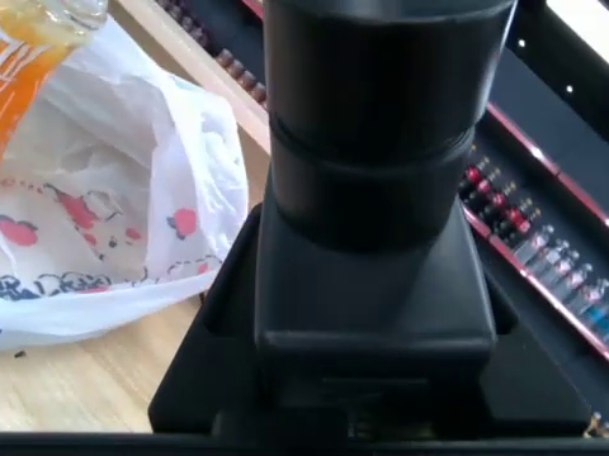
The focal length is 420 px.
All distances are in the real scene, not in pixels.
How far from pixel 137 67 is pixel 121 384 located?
0.816ft

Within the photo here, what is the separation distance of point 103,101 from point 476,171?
176.5 centimetres

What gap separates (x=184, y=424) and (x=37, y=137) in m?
0.45

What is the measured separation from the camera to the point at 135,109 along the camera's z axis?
40.4 cm

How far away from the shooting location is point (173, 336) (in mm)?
365

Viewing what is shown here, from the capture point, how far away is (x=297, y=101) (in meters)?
0.06

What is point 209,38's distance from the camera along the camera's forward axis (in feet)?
6.38

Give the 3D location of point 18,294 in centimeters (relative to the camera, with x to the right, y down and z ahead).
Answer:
(-19.1, 4.5, 28.4)

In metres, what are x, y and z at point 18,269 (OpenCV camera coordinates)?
(-0.202, 0.029, 0.300)

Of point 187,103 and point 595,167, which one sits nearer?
point 187,103

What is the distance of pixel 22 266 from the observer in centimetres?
30.3

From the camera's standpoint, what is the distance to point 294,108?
0.06 metres

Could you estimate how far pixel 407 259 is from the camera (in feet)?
0.25

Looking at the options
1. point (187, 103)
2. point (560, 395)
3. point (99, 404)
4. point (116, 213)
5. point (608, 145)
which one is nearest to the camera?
point (560, 395)

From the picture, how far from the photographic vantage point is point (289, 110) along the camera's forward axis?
0.211 ft

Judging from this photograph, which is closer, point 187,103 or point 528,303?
point 187,103

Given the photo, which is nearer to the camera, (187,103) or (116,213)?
(187,103)

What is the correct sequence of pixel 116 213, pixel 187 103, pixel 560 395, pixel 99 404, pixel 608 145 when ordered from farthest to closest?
pixel 608 145, pixel 116 213, pixel 187 103, pixel 99 404, pixel 560 395

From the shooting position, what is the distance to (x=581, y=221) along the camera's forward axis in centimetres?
182.6

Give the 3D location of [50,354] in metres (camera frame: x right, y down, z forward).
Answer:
(-0.162, 0.080, 0.270)

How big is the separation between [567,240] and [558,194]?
20.7 cm

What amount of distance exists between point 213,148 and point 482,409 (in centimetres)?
31.7
